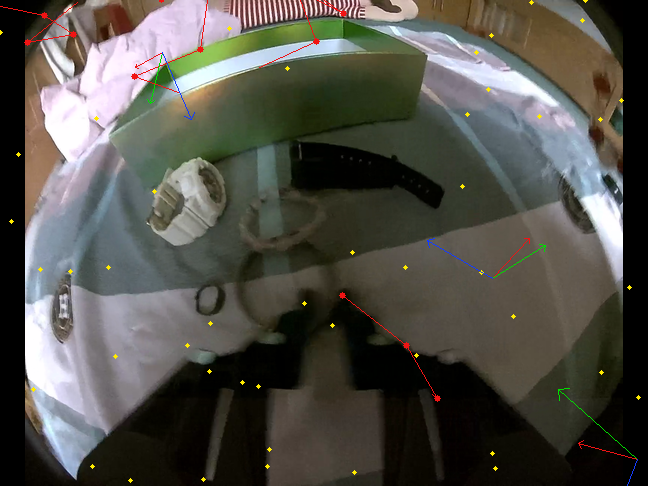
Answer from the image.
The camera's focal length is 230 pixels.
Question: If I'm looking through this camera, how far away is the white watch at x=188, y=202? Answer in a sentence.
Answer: It's 0.120 m away.

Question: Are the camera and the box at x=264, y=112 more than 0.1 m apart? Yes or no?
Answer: yes

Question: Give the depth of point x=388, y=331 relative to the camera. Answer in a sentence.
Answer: Its depth is about 0.111 m.

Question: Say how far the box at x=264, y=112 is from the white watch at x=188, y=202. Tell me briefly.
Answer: Around 0.088 m.

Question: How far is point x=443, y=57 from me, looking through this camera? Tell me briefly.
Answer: About 0.325 m.

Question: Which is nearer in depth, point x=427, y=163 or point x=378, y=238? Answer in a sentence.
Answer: It looks like point x=378, y=238 is nearer.

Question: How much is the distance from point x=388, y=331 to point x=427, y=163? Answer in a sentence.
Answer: I'd say 0.133 m.

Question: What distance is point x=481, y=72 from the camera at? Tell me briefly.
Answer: Somewhere near 0.304 m.

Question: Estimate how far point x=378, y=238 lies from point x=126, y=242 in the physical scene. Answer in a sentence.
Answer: It comes to 0.199 m.

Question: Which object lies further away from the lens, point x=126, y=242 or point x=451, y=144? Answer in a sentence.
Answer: Point x=451, y=144 lies farther out.

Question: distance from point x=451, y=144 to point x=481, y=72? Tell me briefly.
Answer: 0.361 m or so.

